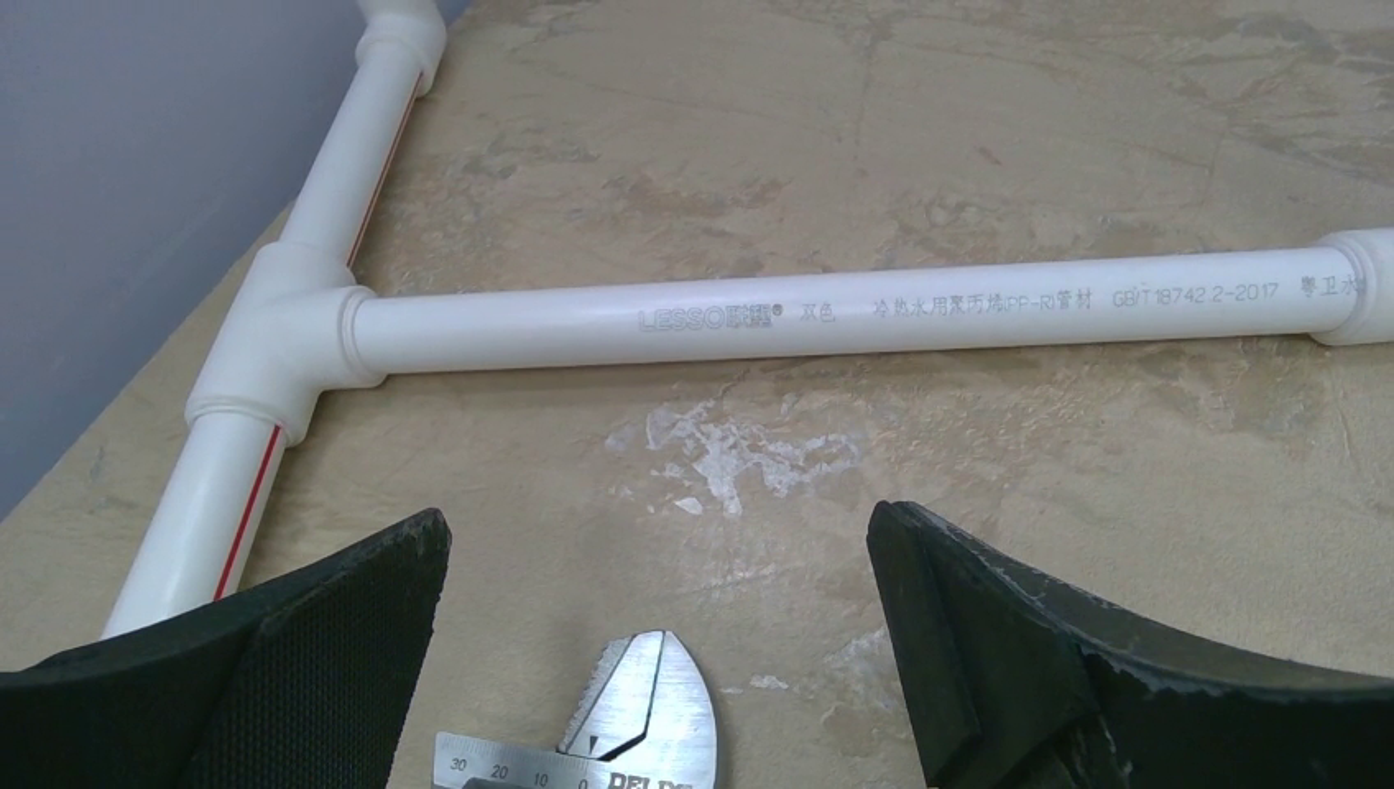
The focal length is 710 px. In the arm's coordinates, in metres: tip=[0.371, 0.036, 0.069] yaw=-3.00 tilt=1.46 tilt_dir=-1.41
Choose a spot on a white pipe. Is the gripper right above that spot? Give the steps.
White pipe: pixel (658, 327)
Spot straight below the gripper: (702, 607)
Error right in the picture ~ -0.011 m
Error up in the picture ~ 0.078 m
Picture right, in the arm's axes = (cos(yaw), sin(yaw)) = (cos(-3.00), sin(-3.00)) = (-0.990, -0.141)
Picture up, in the arm's axes = (-sin(yaw), cos(yaw)) = (0.141, -0.990)
Move = error right * picture right + error up * picture up = -0.011 * (-0.990, -0.141) + 0.078 * (0.141, -0.990) = (0.022, -0.076) m
Target = tip + move = (0.371, 0.036) + (0.022, -0.076) = (0.393, -0.040) m
Distance to move = sqrt(0.022**2 + (-0.076)**2) = 0.079 m
Lined up (within 0.02 m)? 0.079 >= 0.02, so no
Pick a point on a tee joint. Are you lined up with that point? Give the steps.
Tee joint: pixel (293, 334)
Spot straight below the gripper: (702, 607)
Error right in the picture ~ -0.128 m
Error up in the picture ~ 0.080 m
Picture right, in the arm's axes = (cos(yaw), sin(yaw)) = (cos(-3.00), sin(-3.00)) = (-0.990, -0.141)
Picture up, in the arm's axes = (-sin(yaw), cos(yaw)) = (0.141, -0.990)
Move = error right * picture right + error up * picture up = -0.128 * (-0.990, -0.141) + 0.080 * (0.141, -0.990) = (0.138, -0.061) m
Target = tip + move = (0.371, 0.036) + (0.138, -0.061) = (0.509, -0.025) m
Distance to move = sqrt(0.138**2 + (-0.061)**2) = 0.151 m
Lined up (within 0.02 m)? 0.151 >= 0.02, so no
